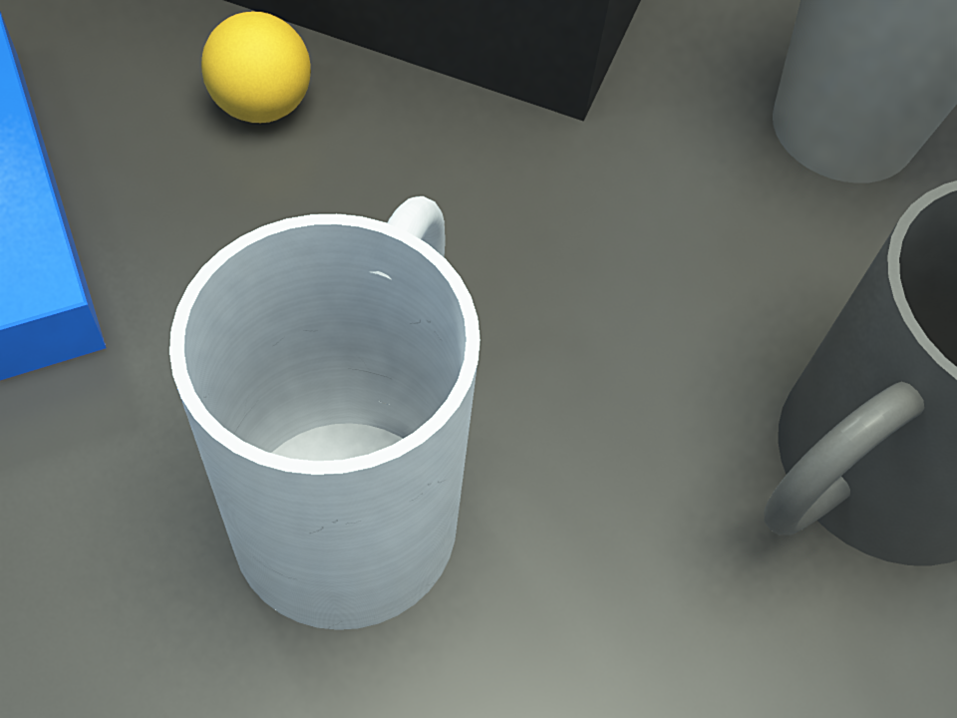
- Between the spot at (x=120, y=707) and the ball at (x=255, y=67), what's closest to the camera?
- The spot at (x=120, y=707) is closer to the camera.
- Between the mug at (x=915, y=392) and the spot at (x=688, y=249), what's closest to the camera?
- The mug at (x=915, y=392) is closer to the camera.
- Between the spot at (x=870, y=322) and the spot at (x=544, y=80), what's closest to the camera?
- The spot at (x=870, y=322) is closer to the camera.
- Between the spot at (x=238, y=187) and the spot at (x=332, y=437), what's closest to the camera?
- The spot at (x=332, y=437) is closer to the camera.
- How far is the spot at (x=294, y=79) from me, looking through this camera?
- Around 394 millimetres.
